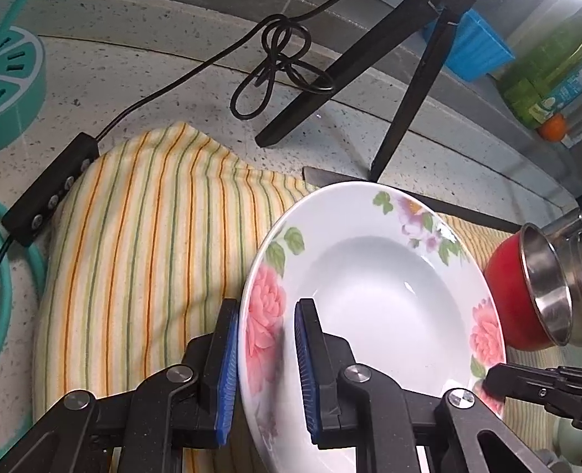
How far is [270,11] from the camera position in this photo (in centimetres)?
23.7

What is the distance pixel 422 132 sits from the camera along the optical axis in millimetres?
373

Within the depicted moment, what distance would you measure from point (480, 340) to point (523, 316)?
5.7 cm

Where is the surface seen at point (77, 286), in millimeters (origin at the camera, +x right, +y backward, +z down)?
(-86, -118, 21)

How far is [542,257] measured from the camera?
25.8cm

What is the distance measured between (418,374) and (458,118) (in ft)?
1.038

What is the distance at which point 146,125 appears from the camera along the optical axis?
210 mm

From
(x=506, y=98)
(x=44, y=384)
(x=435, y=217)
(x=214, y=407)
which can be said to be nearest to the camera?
(x=214, y=407)

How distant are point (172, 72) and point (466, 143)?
36.6cm

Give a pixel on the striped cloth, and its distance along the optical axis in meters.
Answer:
(159, 241), 0.149 meters

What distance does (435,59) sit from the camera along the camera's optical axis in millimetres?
188

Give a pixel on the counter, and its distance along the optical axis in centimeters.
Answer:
(165, 74), 23.7 centimeters

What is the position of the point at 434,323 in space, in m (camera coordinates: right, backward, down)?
(0.088, -0.189, 0.053)

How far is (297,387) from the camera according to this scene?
0.121m

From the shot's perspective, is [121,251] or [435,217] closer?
[121,251]

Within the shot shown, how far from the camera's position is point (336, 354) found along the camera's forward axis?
0.093 metres

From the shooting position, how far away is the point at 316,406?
0.245 feet

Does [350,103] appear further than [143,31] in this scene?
Yes

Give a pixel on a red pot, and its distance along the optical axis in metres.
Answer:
[525, 296], 0.201 metres

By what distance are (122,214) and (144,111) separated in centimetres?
10.9
